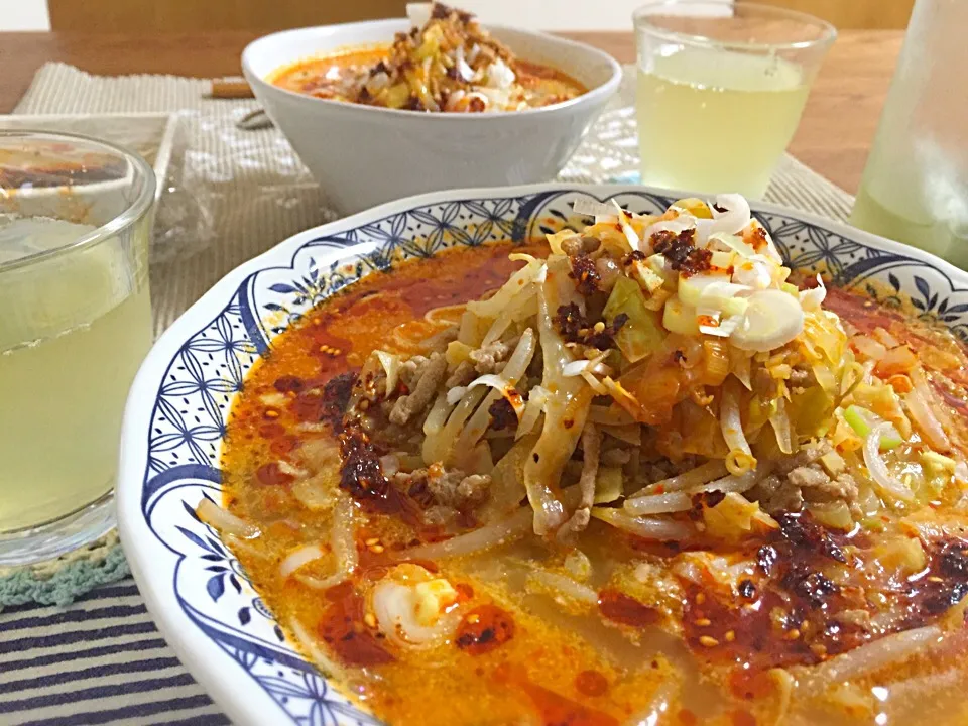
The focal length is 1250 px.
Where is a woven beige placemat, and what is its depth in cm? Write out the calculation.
Location: (278, 191)
Endpoints: (18, 112), (841, 191)
Apparent size = sqrt((841 - 18)**2 + (191 - 112)**2) = 827 px
True size ~ 45.8 cm
Distance = focal length * true size / apparent size = 1250 * 45.8 / 827 = 69.2 cm
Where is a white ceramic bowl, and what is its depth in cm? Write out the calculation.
Location: (424, 138)
Endpoints: (269, 114), (593, 120)
Apparent size = sqrt((593 - 269)**2 + (120 - 114)**2) = 324 px
True size ~ 15.1 cm
Distance = focal length * true size / apparent size = 1250 * 15.1 / 324 = 58.3 cm
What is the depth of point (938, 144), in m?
0.583
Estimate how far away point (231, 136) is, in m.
0.752
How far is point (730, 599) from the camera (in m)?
0.400
